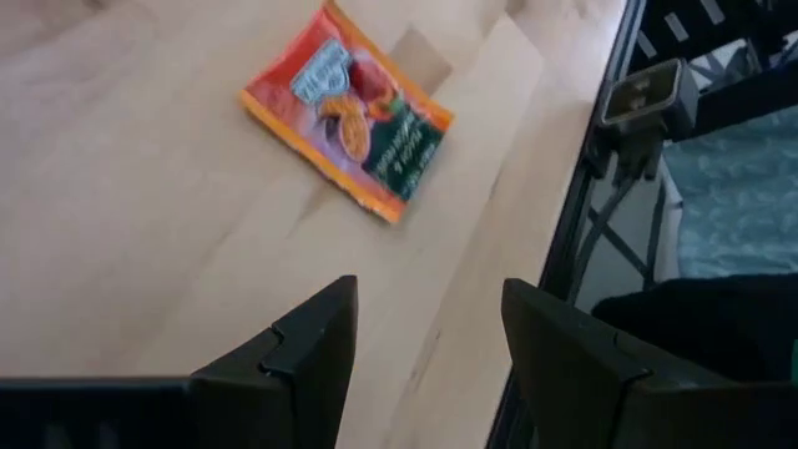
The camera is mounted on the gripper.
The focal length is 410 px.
Is the closest approach of the TCP's axis to the orange-red tea packet within 0.03 m? True or false? false
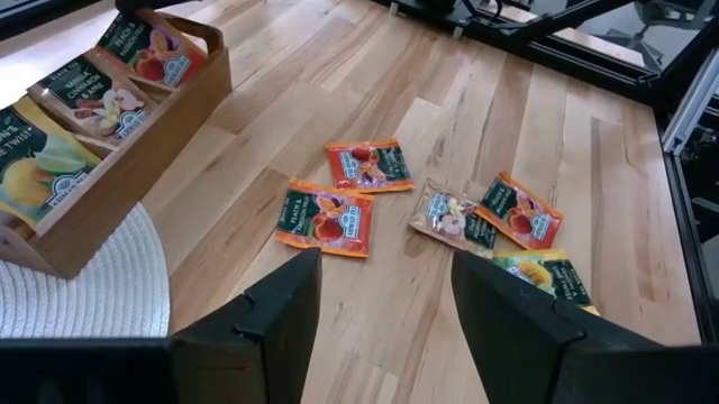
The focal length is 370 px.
Is the closest approach of the TCP's axis to the orange-red tea packet at <326, 217> within 0.045 m? True or false? false
